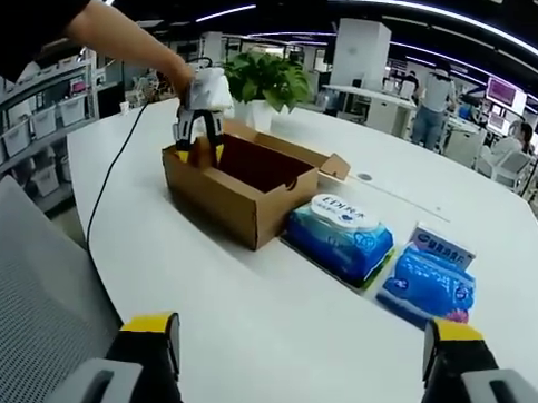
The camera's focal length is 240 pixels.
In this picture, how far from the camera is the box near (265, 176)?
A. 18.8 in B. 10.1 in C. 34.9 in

A.

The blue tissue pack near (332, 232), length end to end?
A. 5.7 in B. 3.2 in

A.

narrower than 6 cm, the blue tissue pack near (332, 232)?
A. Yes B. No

B.

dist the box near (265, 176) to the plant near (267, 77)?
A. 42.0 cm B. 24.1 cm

A.

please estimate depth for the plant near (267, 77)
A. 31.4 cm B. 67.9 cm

B.

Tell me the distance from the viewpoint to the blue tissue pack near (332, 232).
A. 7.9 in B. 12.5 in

B.

